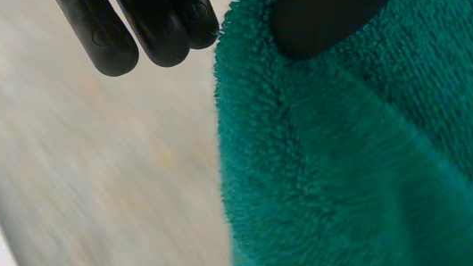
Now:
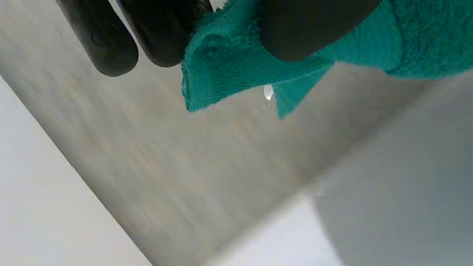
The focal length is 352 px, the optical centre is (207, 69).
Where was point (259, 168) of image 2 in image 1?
out of view
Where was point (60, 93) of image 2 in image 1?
out of view
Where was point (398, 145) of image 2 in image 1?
out of view
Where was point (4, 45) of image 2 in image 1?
[19, 205]
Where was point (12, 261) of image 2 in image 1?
out of view
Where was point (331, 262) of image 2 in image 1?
out of view
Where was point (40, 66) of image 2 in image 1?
[53, 232]
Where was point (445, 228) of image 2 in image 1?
out of view
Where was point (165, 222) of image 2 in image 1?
out of view
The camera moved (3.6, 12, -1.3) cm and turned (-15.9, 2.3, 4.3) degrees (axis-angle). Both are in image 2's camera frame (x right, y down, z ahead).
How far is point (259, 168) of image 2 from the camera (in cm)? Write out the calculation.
Same point in image 1: out of view, so can't triangulate
Depth ≈ 58.0 cm
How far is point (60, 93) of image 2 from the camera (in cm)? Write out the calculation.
Same point in image 1: out of view, so can't triangulate
Depth ≈ 59.0 cm
